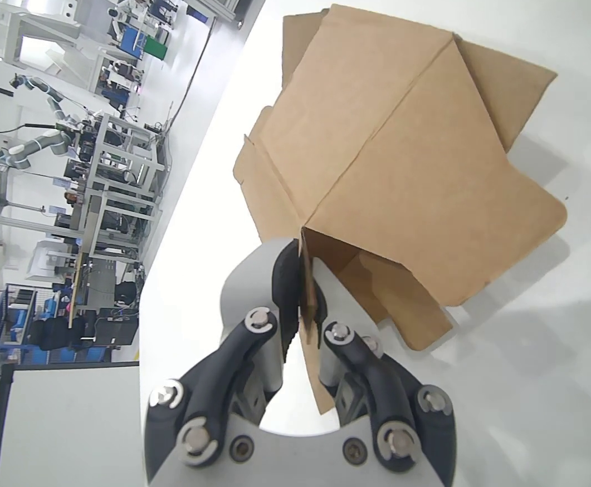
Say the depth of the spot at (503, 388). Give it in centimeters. 8.9 centimeters.
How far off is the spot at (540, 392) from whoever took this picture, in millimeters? 81 millimeters.
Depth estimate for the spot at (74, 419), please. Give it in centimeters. 51.1 centimeters.
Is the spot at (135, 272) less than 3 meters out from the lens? No.
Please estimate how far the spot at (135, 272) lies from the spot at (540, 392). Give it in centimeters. 464.7 centimeters.
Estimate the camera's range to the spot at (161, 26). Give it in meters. 6.033 meters.
